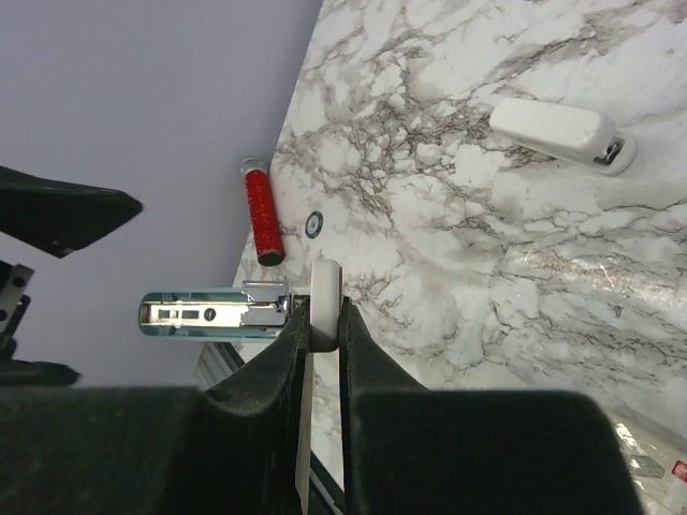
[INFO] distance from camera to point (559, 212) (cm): 32
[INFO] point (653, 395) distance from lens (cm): 25
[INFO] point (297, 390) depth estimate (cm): 10
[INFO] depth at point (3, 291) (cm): 21
